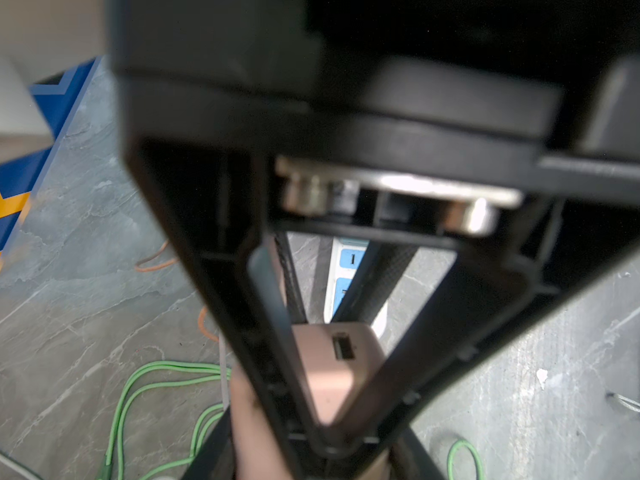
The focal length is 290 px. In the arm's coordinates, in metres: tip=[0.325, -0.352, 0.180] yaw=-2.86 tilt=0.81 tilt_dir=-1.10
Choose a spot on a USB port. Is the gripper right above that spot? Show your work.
USB port: at (343, 346)
Where the gripper would land: (314, 412)
Gap right in the image ≈ 0.013 m
Gap up in the image ≈ 0.018 m
Image right, in the arm's axes = (cos(yaw), sin(yaw)) = (cos(-2.86), sin(-2.86)) = (-0.961, -0.278)
Image up, in the arm's axes = (-sin(yaw), cos(yaw)) = (0.278, -0.961)
Move = gap right * image right + gap up * image up = 0.013 * (-0.961, -0.278) + 0.018 * (0.278, -0.961) = (-0.007, -0.021) m
Goal = tip + move = (0.325, -0.352) + (-0.007, -0.021) = (0.318, -0.373) m
Distance to move = sqrt((-0.007)^2 + (-0.021)^2) = 0.022 m
Lined up (within 0.02 m)? 0.022 >= 0.02, so no
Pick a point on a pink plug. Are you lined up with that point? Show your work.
Pink plug: at (334, 389)
Where the gripper would land: (314, 412)
Gap right in the image ≈ 0.010 m
Gap up in the image ≈ 0.010 m
Image right, in the arm's axes = (cos(yaw), sin(yaw)) = (cos(-2.86), sin(-2.86)) = (-0.961, -0.278)
Image up, in the arm's axes = (-sin(yaw), cos(yaw)) = (0.278, -0.961)
Move = gap right * image right + gap up * image up = 0.010 * (-0.961, -0.278) + 0.010 * (0.278, -0.961) = (-0.007, -0.012) m
Goal = tip + move = (0.325, -0.352) + (-0.007, -0.012) = (0.318, -0.364) m
Distance to move = sqrt((-0.007)^2 + (-0.012)^2) = 0.014 m
Lined up (within 0.02 m)? 0.014 < 0.02, so yes
